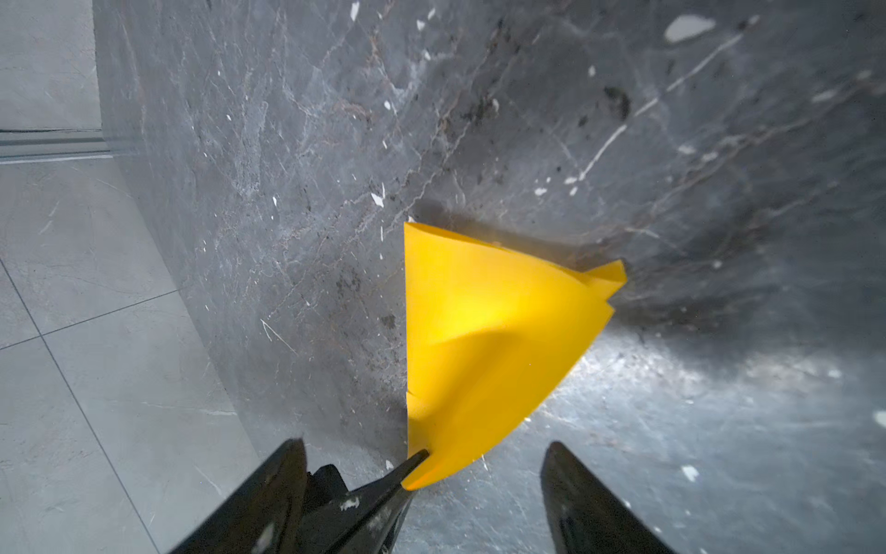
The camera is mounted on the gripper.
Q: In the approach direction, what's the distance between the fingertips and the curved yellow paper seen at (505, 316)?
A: 4.9 cm
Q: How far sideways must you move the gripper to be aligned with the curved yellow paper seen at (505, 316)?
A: right by 3.6 cm
